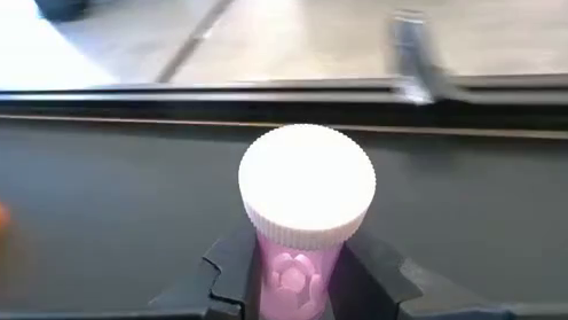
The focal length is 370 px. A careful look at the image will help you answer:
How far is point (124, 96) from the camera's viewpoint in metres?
0.278

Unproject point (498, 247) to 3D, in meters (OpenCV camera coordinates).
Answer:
(0.085, 0.035, 0.151)

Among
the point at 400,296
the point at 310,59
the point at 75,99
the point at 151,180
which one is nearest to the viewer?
the point at 400,296

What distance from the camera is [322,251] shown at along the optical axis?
7.6cm

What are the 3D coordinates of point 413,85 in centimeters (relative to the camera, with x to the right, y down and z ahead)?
(6.6, -3.8, 19.4)

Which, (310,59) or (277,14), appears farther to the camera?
(277,14)

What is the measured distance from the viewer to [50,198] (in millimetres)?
242

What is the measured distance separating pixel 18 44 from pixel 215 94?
2523 millimetres

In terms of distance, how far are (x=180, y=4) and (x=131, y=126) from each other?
83.28 inches

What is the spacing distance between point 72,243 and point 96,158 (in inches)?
2.87

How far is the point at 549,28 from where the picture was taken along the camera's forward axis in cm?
145.9

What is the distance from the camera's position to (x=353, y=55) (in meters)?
1.528

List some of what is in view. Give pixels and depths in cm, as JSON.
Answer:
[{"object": "pink bottle", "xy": [304, 221], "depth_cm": 6.6}]

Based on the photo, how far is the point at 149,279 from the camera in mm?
179

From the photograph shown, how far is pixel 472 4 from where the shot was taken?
1.656m

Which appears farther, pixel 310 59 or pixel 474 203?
pixel 310 59

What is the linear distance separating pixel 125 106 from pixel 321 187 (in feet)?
0.799

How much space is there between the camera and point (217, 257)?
0.075 m
